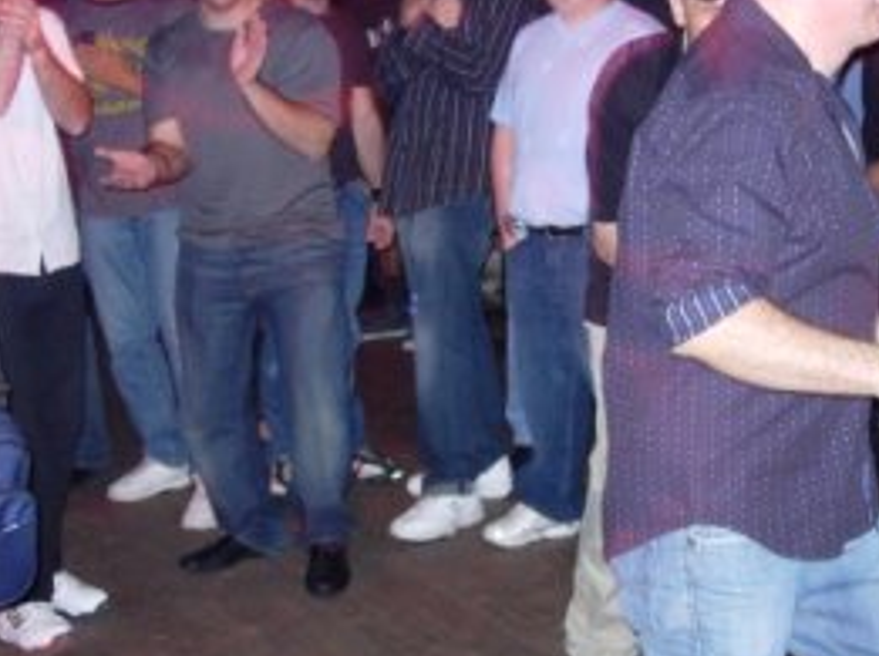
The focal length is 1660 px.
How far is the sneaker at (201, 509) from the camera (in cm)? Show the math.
Opposite edges: (199, 480), (199, 532)
Physical span across the view ≈ 15.1 cm
Span in the image = 532 - 480 = 52 px
Depth = focal length × physical span / span in the image = 1660 × 15.1 / 52 = 482.0 cm
